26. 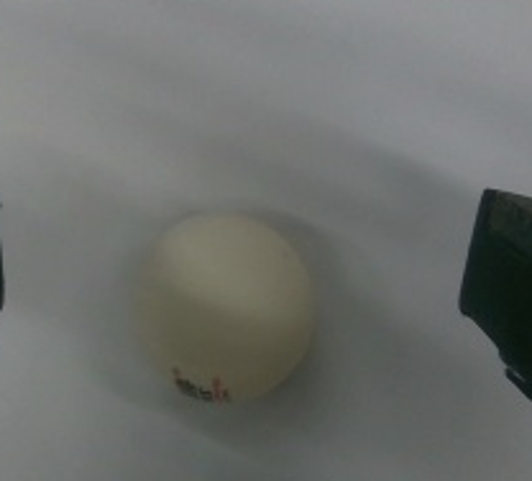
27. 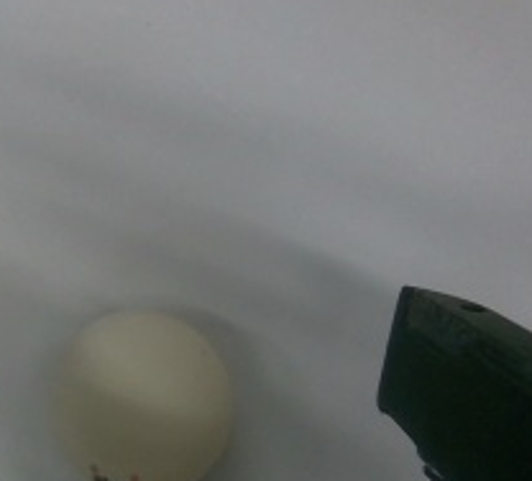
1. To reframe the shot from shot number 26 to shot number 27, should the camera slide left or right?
Right.
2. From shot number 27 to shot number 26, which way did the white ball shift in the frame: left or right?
Right.
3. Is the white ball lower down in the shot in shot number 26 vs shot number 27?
No.
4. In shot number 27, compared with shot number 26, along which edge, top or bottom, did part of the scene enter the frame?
Top.
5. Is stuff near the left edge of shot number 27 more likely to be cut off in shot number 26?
No.
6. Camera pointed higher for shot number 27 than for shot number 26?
Yes.
